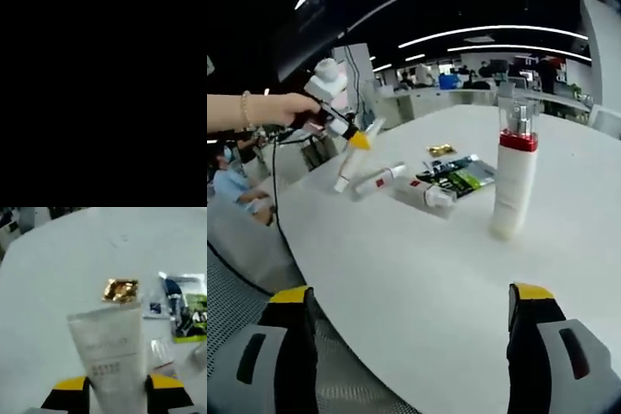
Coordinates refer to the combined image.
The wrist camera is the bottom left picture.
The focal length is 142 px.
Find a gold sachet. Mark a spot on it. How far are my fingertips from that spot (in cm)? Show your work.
Where the fingertips would meet: pixel (110, 366), depth ≈ 12.4 cm
Gold sachet: pixel (120, 290), depth ≈ 28.9 cm
Forward = object depth − fingertip depth = 28.9 − 12.4 = 16.5 cm
Right of the fingertips ≈ 1.8 cm
Down from the fingertips ≈ -9.6 cm
Total distance = √(forward² + right² + down²) = √(16.5² + 1.8² + (-9.6)²) = 19.2 cm
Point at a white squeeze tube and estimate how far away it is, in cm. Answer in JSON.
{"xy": [108, 346], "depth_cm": 10.1}
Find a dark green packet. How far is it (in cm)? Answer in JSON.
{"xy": [189, 310], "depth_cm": 23.9}
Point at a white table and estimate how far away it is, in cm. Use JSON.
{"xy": [50, 286], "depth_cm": 32.9}
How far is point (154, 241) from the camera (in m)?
0.39
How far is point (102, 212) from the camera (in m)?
0.61
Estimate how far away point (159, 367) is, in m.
0.17
